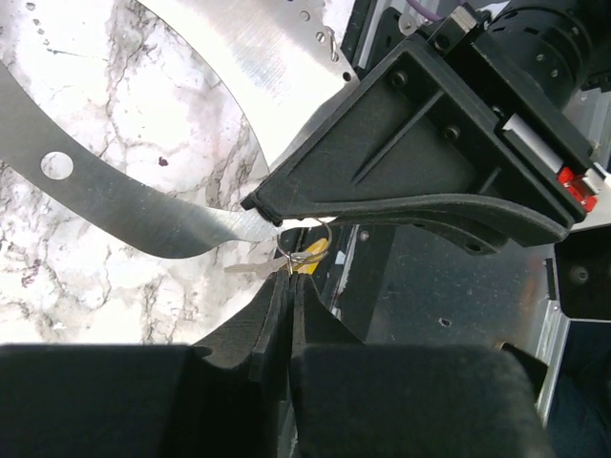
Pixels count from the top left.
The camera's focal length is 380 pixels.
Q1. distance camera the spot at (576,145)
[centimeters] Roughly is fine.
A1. It's roughly 14 cm from the lens.

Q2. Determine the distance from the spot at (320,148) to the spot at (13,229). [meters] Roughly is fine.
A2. ~0.30 m

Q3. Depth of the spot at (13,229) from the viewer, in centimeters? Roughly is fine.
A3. The depth is 30 cm.

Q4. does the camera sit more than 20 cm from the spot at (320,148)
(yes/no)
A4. no

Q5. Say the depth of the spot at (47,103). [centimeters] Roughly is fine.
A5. Depth: 31 cm.

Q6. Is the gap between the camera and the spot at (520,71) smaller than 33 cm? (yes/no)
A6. yes

